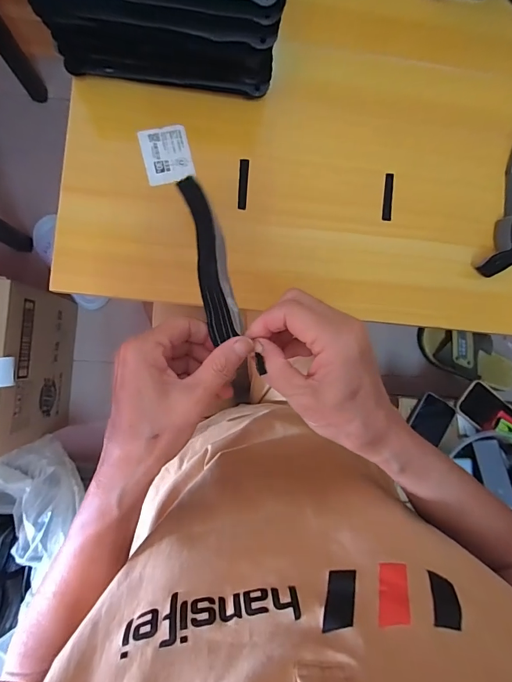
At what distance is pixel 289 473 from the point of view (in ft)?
1.01

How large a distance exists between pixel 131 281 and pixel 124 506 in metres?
0.23

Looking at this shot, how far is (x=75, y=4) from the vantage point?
1.017 feet

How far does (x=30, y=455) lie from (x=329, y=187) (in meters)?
0.69

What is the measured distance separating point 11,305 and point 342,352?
576 mm

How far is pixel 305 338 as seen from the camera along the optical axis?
0.23m

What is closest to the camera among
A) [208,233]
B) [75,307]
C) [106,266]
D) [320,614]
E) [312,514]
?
[320,614]

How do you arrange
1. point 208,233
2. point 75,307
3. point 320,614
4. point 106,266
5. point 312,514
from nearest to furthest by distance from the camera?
point 320,614 → point 312,514 → point 208,233 → point 106,266 → point 75,307

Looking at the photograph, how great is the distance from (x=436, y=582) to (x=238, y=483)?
0.14 meters

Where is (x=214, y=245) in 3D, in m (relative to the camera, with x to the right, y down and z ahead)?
(-0.033, -0.076, 0.302)

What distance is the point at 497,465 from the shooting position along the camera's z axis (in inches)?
27.31

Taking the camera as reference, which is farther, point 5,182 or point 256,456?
point 5,182

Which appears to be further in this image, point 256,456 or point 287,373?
point 256,456

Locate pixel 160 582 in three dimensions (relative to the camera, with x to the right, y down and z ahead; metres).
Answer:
(-0.056, 0.142, 0.222)

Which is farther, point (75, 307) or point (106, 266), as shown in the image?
point (75, 307)

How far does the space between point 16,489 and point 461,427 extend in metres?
0.82

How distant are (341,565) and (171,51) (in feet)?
1.44

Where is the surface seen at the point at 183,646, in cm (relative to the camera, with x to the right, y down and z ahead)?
(-3.6, 15.3, 19.0)

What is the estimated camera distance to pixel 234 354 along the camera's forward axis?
0.796 feet

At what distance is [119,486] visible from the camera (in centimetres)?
22.3

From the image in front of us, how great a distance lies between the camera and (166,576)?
22.5 cm

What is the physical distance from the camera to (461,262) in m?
0.43

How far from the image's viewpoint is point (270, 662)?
0.17 m
